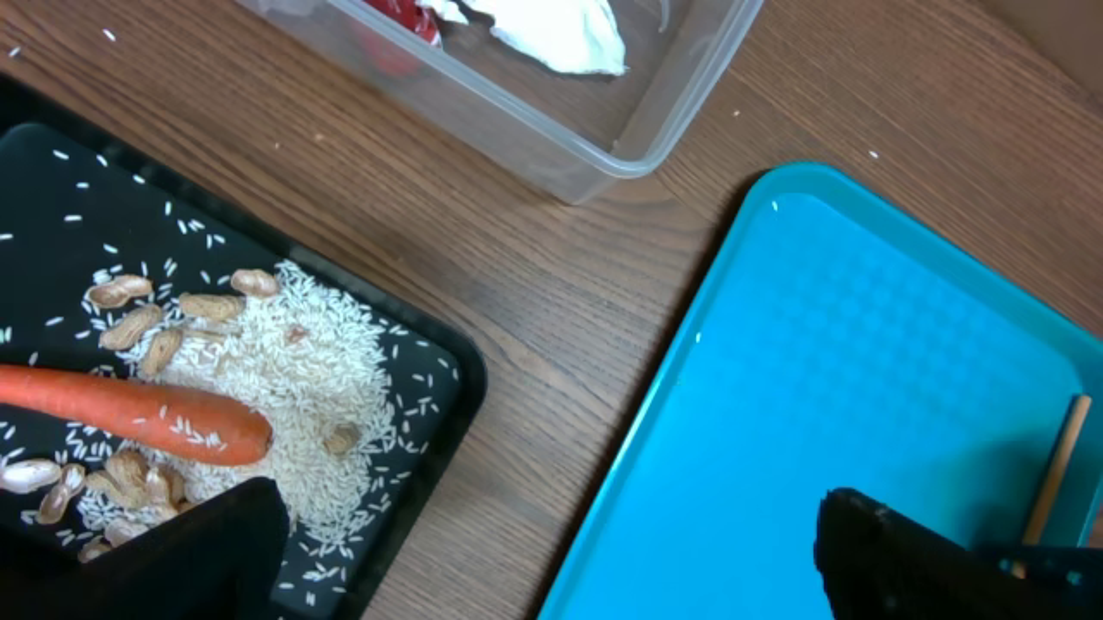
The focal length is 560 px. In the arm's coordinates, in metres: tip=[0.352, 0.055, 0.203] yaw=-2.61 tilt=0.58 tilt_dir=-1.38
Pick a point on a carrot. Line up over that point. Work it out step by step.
Carrot: at (147, 414)
Where the gripper would land: (468, 409)
Error right in the image ≈ -0.145 m
Error up in the image ≈ 0.000 m
Image right, in the arm's axes = (cos(yaw), sin(yaw)) = (cos(-2.61), sin(-2.61)) = (-0.862, -0.507)
Image up, in the arm's axes = (-sin(yaw), cos(yaw)) = (0.507, -0.862)
Move = error right * image right + error up * image up = -0.145 * (-0.862, -0.507) + 0.000 * (0.507, -0.862) = (0.125, 0.074) m
New position = tip + move = (0.352, 0.055) + (0.125, 0.074) = (0.477, 0.129) m
Distance to move = sqrt(0.125^2 + 0.074^2) = 0.145 m
Lined up before the move (within 0.02 m)? 0.145 >= 0.02, so no
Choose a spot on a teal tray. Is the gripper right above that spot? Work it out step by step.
Teal tray: at (871, 371)
Where the gripper would land: (468, 409)
Error right in the image ≈ 0.251 m
Error up in the image ≈ 0.022 m
Image right, in the arm's axes = (cos(yaw), sin(yaw)) = (cos(-2.61), sin(-2.61)) = (-0.862, -0.507)
Image up, in the arm's axes = (-sin(yaw), cos(yaw)) = (0.507, -0.862)
Move = error right * image right + error up * image up = 0.251 * (-0.862, -0.507) + 0.022 * (0.507, -0.862) = (-0.205, -0.146) m
New position = tip + move = (0.352, 0.055) + (-0.205, -0.146) = (0.147, -0.091) m
Distance to move = sqrt((-0.205)^2 + (-0.146)^2) = 0.252 m
Lined up (within 0.02 m)? 0.252 >= 0.02, so no
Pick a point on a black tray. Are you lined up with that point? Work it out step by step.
Black tray: at (52, 257)
Where the gripper would land: (468, 409)
Error right in the image ≈ -0.199 m
Error up in the image ≈ 0.073 m
Image right, in the arm's axes = (cos(yaw), sin(yaw)) = (cos(-2.61), sin(-2.61)) = (-0.862, -0.507)
Image up, in the arm's axes = (-sin(yaw), cos(yaw)) = (0.507, -0.862)
Move = error right * image right + error up * image up = -0.199 * (-0.862, -0.507) + 0.073 * (0.507, -0.862) = (0.209, 0.038) m
New position = tip + move = (0.352, 0.055) + (0.209, 0.038) = (0.561, 0.093) m
Distance to move = sqrt(0.209^2 + 0.038^2) = 0.212 m
Lined up (within 0.02 m)? 0.212 >= 0.02, so no
